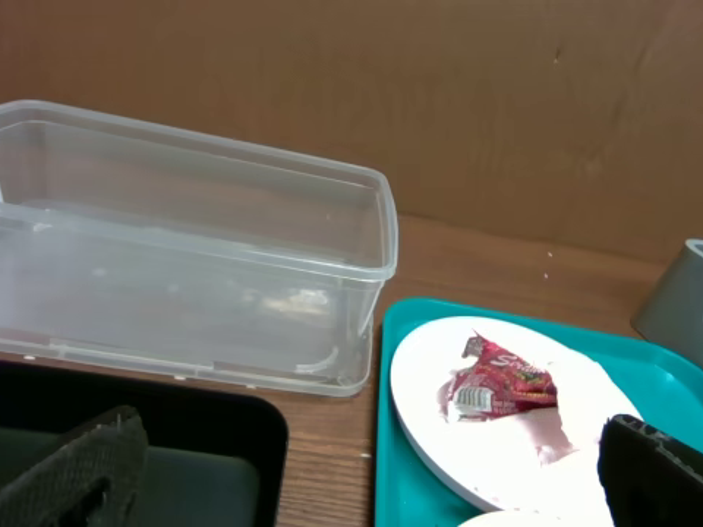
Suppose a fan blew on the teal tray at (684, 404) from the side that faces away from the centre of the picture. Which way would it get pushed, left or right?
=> Left
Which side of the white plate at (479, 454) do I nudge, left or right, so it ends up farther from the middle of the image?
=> Left
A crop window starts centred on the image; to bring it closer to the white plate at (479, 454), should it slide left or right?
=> Right
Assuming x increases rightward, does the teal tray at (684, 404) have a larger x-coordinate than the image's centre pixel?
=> Yes
